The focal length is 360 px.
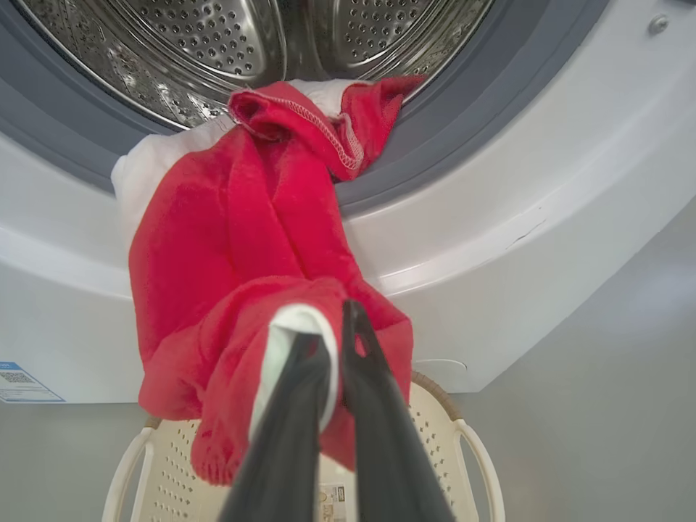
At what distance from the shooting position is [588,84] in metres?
0.195

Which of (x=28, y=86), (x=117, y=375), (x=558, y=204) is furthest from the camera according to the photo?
(x=117, y=375)

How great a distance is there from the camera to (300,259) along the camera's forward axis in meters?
0.200

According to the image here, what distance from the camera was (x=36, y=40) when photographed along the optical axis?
0.678 ft

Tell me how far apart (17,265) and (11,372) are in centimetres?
20.7

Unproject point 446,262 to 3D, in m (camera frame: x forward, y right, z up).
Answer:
(0.277, 0.077, -0.002)

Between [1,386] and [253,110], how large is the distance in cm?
43.2

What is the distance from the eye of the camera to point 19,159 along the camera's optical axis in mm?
186

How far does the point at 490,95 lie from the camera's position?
0.195m

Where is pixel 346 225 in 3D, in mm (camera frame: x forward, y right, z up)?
(253, -1, 25)

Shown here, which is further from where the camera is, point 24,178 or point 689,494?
point 689,494

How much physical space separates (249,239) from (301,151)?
0.063 meters

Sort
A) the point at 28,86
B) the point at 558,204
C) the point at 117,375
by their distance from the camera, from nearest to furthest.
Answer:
the point at 28,86
the point at 558,204
the point at 117,375

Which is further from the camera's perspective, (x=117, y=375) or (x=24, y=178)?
(x=117, y=375)

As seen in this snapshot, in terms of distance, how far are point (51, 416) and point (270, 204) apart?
1.418ft

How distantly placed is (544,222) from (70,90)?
12.68 inches

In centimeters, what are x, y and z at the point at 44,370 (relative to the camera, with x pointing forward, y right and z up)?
(33.9, -31.6, -11.4)

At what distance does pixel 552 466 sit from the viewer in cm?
45.0

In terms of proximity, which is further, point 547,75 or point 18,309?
point 18,309

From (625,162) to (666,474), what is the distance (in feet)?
1.677

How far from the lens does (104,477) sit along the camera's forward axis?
362 millimetres

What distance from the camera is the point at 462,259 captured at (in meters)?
0.276

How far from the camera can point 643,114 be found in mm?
197
